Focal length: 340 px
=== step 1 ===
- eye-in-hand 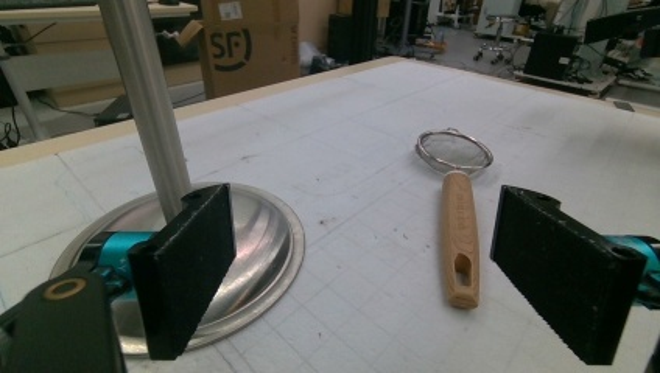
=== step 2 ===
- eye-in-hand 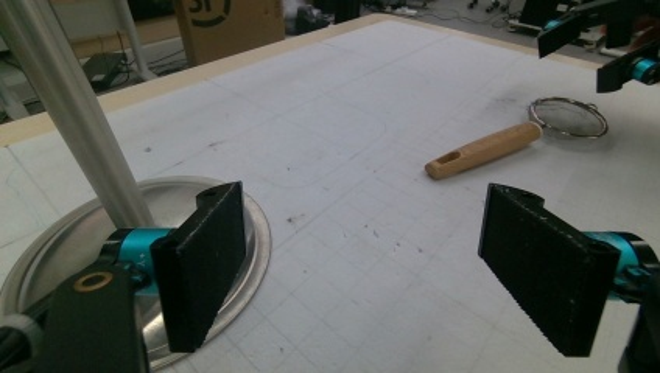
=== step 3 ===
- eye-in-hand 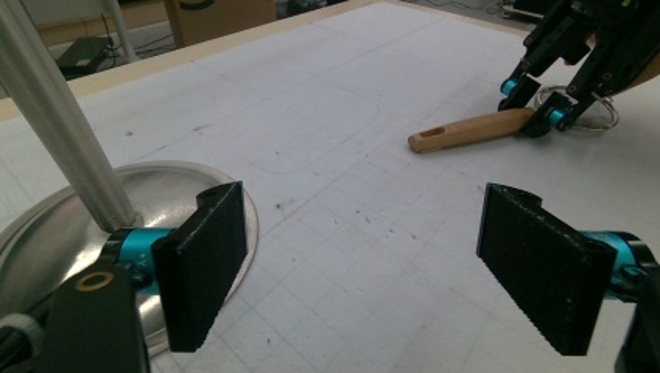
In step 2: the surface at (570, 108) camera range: 38.6 cm
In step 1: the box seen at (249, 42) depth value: 172.6 cm
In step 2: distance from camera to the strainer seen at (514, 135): 29.5 cm
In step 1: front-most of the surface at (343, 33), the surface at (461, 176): the surface at (461, 176)
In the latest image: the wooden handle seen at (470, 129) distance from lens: 27.8 cm
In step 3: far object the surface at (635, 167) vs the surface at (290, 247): the surface at (635, 167)
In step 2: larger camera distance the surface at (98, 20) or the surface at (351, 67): the surface at (98, 20)
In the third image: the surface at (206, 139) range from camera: 28.3 cm
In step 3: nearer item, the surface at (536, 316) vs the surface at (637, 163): the surface at (536, 316)
